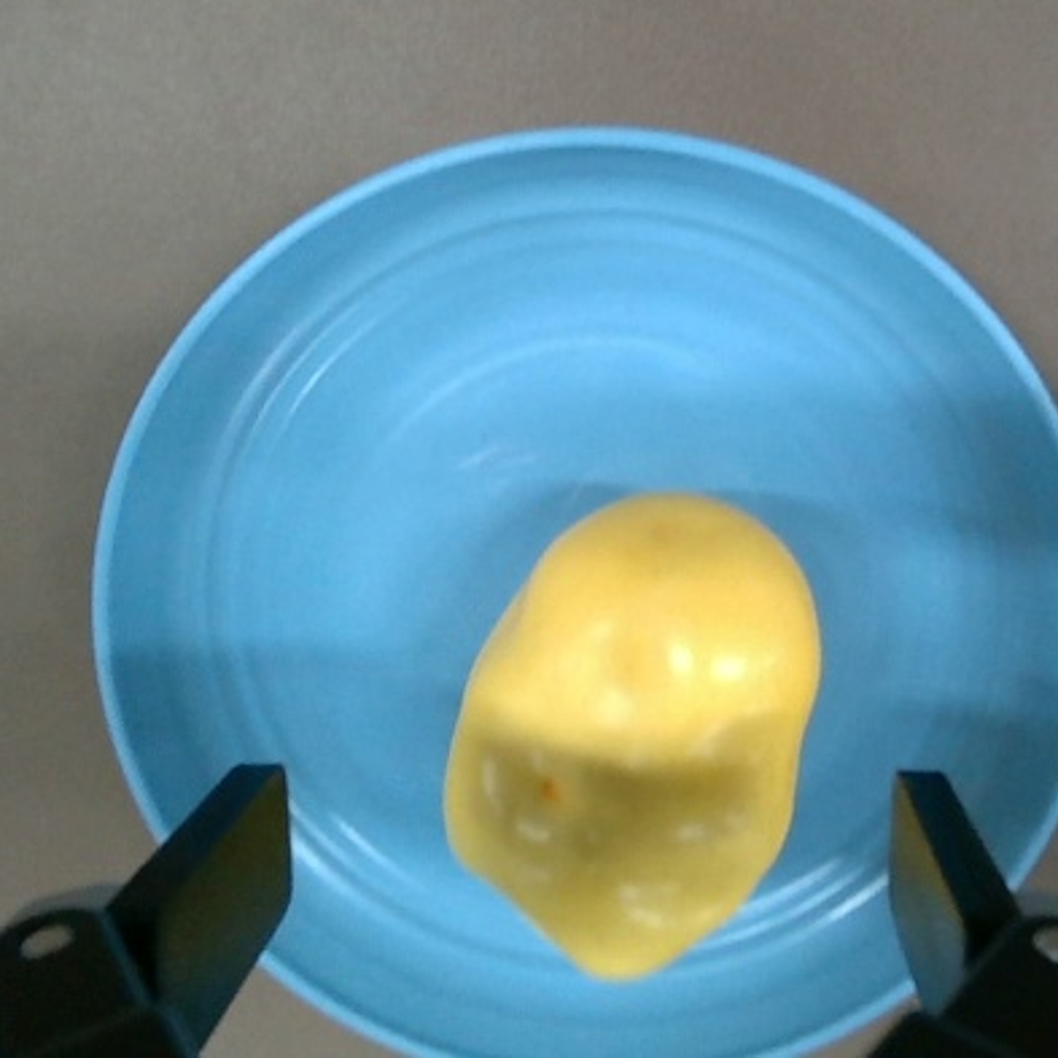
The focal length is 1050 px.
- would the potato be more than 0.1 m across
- No
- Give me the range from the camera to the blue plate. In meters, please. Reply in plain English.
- The blue plate has a depth from the camera of 0.22 m.
